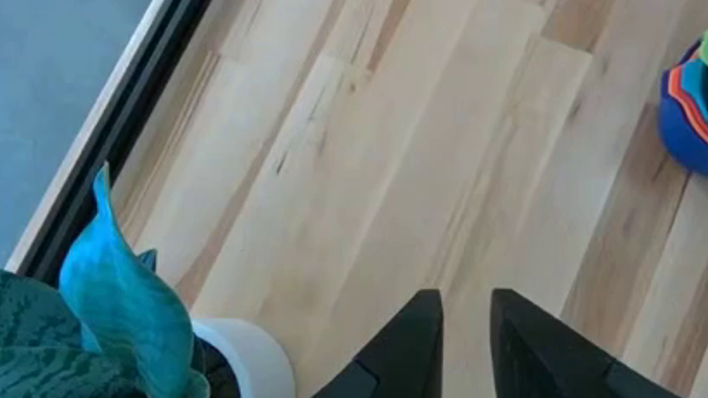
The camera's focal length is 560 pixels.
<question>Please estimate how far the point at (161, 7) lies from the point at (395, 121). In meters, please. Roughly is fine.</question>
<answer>0.19 m</answer>
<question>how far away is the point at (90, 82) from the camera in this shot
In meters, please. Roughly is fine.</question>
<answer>1.53 m</answer>
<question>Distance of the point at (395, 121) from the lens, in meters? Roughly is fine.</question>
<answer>0.39 m</answer>
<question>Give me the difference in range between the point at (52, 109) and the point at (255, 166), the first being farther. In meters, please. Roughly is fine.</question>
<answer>1.14 m</answer>
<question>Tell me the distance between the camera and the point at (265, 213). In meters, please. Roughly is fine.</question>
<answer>0.40 m</answer>
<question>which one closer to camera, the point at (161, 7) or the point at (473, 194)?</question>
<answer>the point at (473, 194)</answer>
